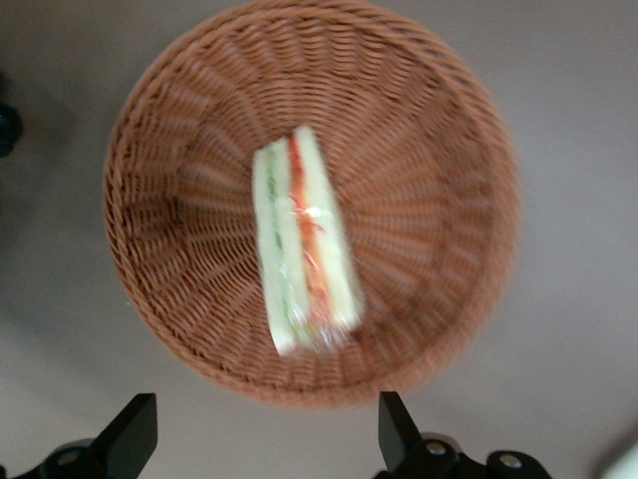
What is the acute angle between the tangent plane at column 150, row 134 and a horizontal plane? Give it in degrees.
Approximately 59°

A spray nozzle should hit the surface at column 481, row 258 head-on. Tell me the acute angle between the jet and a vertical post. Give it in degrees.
Approximately 53°

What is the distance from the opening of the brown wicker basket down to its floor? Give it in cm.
Approximately 4.7 cm

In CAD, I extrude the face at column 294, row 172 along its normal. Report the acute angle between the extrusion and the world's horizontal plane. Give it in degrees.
Approximately 43°

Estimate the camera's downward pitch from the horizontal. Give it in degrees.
Approximately 76°

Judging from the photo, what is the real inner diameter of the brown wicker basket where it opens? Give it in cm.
Approximately 27.6 cm

